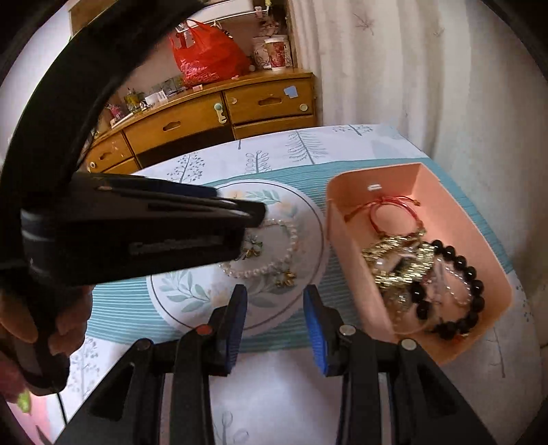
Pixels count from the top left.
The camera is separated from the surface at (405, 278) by 12 cm.
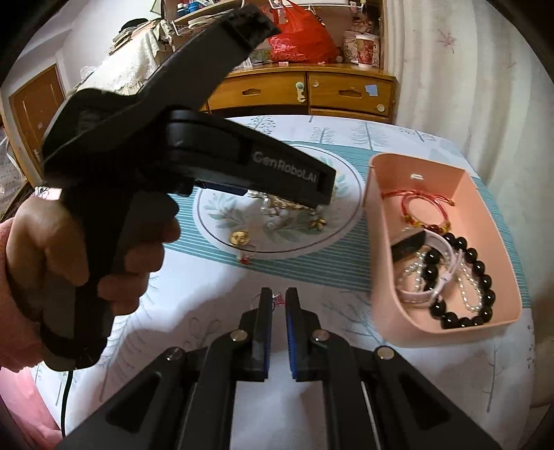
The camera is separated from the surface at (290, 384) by 12 cm.
